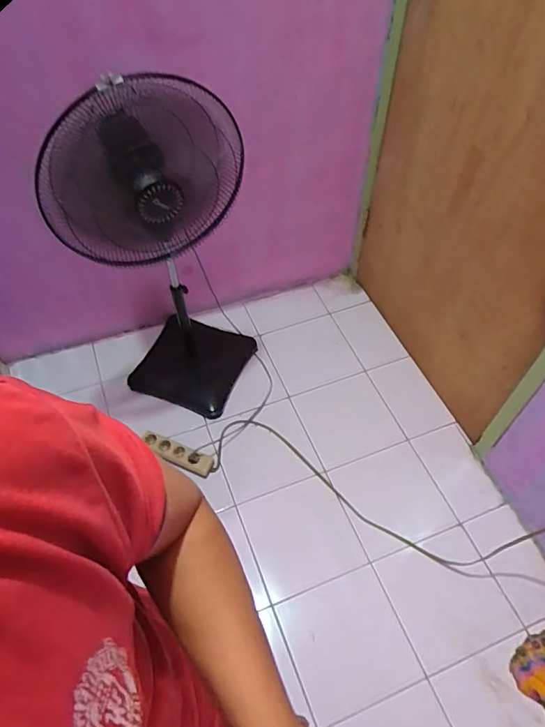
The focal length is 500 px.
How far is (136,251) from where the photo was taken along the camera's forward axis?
1167 millimetres

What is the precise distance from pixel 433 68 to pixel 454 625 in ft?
4.705

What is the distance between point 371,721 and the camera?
1214 mm

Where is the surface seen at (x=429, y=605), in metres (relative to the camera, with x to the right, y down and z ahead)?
(0.427, 0.655, 1.367)

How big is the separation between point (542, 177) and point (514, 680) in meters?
1.181

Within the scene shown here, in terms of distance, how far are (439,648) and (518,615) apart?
0.228m

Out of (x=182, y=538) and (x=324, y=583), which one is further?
(x=324, y=583)

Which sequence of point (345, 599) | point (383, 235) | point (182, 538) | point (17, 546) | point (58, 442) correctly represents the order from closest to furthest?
point (17, 546)
point (58, 442)
point (182, 538)
point (345, 599)
point (383, 235)

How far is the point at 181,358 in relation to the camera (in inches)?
69.84

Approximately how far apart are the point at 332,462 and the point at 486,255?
2.530ft

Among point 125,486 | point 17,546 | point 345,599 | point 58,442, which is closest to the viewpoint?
point 17,546

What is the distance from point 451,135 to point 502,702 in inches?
54.94

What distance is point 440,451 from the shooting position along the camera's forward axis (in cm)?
163.1

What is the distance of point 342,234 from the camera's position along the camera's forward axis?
193.4cm

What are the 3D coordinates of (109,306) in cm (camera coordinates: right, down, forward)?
(-56.5, -19.6, 174.3)

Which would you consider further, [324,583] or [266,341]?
[266,341]

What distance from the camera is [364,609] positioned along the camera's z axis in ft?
4.484

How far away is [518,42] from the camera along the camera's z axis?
102.9cm

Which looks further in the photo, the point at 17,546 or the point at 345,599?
the point at 345,599

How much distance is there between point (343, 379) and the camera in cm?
182.4

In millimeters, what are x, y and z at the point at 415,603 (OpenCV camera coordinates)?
(390, 653, 1371)

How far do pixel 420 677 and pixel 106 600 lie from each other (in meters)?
1.272

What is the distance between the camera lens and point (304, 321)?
194.1 centimetres
